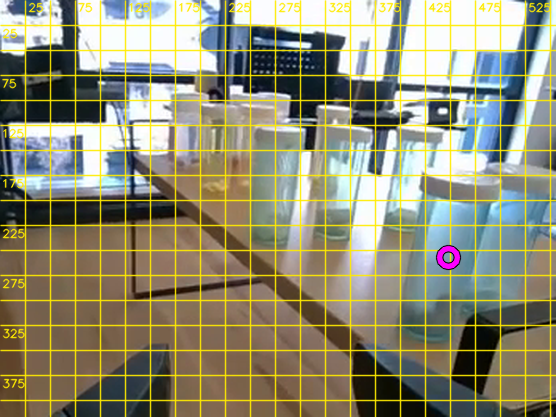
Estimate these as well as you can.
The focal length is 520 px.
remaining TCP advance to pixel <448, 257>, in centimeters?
About 9.1 centimeters

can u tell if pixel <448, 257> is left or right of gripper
Right

